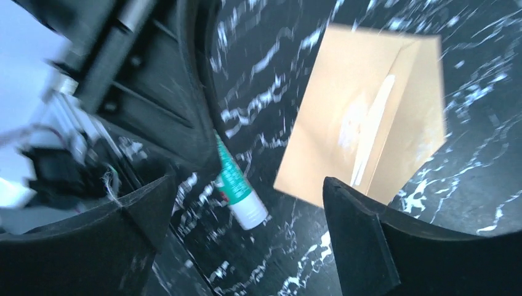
[request] Ignoring left-right and up-down, how far ahead of the fingers along the gripper's pointing direction is the envelope at pixel (369, 132)?
Options: 5 inches | 11 inches
[reply] 5 inches
[request] Can you tell how far the green-and-white glue stick at pixel (247, 208) is from the camera?
Options: 7 inches | 27 inches | 14 inches
[reply] 7 inches
[request] From the wrist camera view, is the envelope at pixel (369, 132) on the gripper's left side?
Options: Yes | No
[reply] No
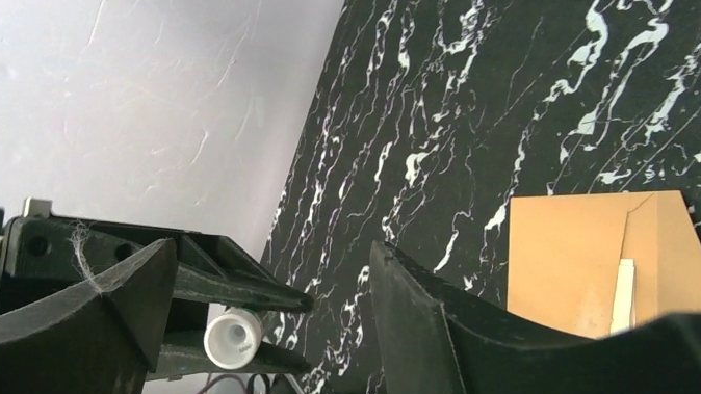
[request] Ignoring left-right and up-down, how far ahead of the fingers along the gripper's pointing direction is the envelope at pixel (576, 232)?
Options: 5 inches | 3 inches
[reply] 5 inches
[request] Can you tell how far the small white cylinder at pixel (233, 334) is from the camera?
Options: 7 inches | 3 inches
[reply] 7 inches
[request] From the wrist camera view, is the small white cylinder at pixel (233, 334) on the gripper's left side?
Options: No | Yes
[reply] Yes
